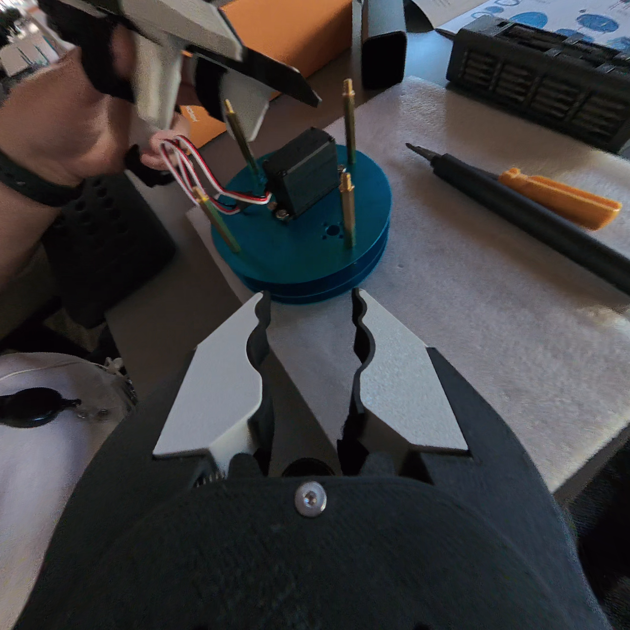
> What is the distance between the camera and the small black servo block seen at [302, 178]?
Approximately 14.9 cm.
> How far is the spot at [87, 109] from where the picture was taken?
Approximately 17.6 cm.
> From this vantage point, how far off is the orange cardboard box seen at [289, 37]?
Approximately 28.5 cm.
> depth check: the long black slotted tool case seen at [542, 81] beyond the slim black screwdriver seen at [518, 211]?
Yes.
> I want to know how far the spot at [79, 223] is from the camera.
Approximately 25.1 cm.
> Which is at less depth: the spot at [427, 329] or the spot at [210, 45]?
The spot at [210, 45].
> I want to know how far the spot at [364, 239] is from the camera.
Approximately 15.5 cm.
